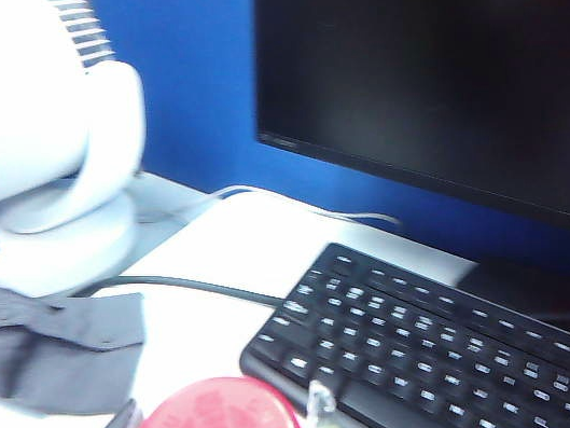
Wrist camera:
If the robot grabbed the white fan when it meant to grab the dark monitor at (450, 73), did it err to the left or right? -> left
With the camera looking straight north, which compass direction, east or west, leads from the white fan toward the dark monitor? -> east
